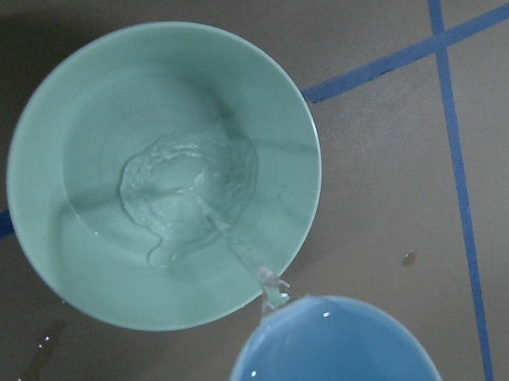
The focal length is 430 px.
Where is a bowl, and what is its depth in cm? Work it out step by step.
Pixel: (89, 99)
Endpoints: (6, 176), (321, 176)
Apparent size = 321 - 6 = 315 px
Physical size ≈ 12.0 cm
Distance = focal length * physical size / apparent size = 430 * 12.0 / 315 = 16.4 cm
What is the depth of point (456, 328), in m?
0.345
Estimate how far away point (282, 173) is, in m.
0.209
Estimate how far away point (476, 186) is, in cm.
31.9
